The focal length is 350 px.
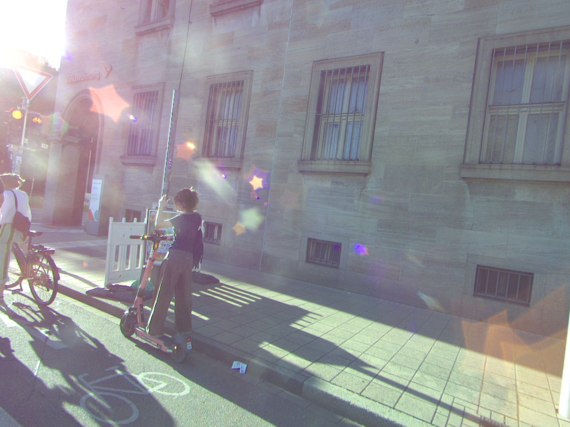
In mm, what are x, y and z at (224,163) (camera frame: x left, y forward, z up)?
(1539, 9106, 1232)

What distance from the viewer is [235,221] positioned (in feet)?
29.1

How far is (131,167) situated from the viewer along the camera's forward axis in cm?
1134

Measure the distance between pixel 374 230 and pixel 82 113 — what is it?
41.5ft

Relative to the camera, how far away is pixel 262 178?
28.1ft

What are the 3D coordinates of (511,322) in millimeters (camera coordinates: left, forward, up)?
(-3689, 5607, -1719)

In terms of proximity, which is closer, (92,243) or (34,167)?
(92,243)

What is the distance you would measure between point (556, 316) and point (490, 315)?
0.90 meters

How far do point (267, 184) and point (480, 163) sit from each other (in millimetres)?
4500

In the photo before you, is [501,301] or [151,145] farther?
[151,145]

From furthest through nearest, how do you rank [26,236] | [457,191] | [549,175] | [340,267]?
[340,267], [457,191], [549,175], [26,236]

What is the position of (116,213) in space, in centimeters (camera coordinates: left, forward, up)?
(551, 1162, 0)

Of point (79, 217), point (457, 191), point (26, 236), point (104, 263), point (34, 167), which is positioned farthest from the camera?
point (34, 167)

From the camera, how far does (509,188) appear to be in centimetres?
579

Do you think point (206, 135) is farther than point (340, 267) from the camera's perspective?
Yes

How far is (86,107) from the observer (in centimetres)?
1382

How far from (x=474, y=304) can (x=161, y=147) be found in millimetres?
9036

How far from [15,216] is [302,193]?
511 centimetres

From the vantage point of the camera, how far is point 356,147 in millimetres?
7653

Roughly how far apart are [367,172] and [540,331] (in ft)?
12.6

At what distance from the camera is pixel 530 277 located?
5.62m

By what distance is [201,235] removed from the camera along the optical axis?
406 centimetres

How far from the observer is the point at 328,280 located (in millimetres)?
7403
